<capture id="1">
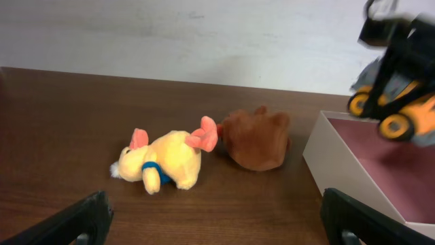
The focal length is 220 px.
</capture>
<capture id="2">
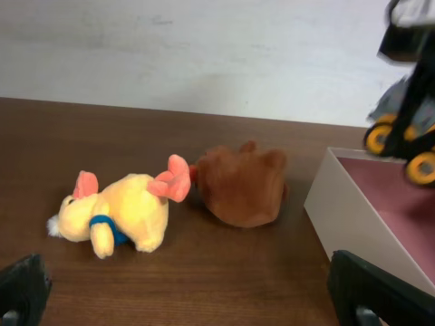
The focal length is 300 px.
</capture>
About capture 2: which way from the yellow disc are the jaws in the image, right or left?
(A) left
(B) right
(A) left
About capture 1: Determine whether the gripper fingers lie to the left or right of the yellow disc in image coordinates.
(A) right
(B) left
(B) left
